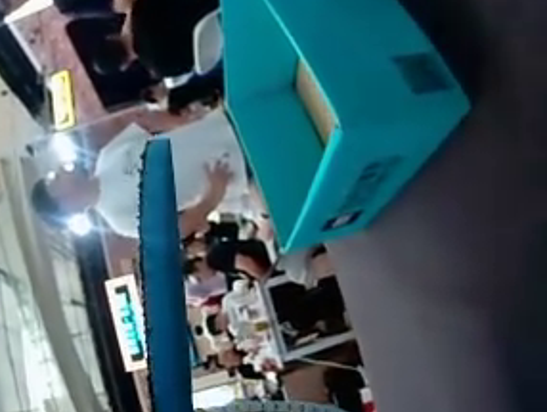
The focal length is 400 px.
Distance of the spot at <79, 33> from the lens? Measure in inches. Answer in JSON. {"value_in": 225.6}
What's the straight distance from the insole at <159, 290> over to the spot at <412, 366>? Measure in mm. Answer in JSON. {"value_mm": 595}
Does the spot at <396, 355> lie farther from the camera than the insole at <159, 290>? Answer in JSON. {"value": true}
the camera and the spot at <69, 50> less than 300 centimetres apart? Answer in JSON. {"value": false}
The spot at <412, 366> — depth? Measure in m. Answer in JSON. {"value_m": 0.576}
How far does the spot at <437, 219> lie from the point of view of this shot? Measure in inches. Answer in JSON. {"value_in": 17.4}
